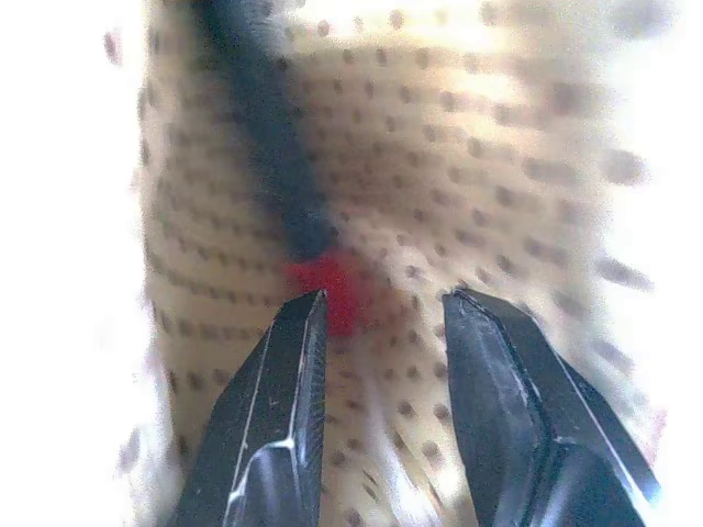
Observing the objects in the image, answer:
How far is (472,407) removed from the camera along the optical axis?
79mm

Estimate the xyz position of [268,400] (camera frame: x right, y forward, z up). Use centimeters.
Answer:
(-1.1, 6.4, -2.0)

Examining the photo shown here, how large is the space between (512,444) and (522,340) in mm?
15

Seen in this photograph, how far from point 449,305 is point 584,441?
1.68 inches

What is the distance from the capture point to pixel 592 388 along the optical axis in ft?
0.20

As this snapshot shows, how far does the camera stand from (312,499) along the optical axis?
65 millimetres

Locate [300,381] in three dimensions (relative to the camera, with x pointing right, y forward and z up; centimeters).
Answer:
(-0.7, 6.7, -1.8)

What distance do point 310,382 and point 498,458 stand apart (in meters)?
0.03

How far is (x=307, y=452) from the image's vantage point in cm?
6.2

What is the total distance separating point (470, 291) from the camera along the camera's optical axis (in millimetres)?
89

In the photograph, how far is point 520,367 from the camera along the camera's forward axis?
0.06m

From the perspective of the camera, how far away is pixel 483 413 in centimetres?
7.4

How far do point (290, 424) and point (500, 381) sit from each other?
0.03 m

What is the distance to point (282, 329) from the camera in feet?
0.25

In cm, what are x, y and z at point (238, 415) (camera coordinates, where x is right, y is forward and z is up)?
(-1.5, 6.2, -2.2)

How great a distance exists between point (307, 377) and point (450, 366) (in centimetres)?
4.0

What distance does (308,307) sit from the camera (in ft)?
0.28
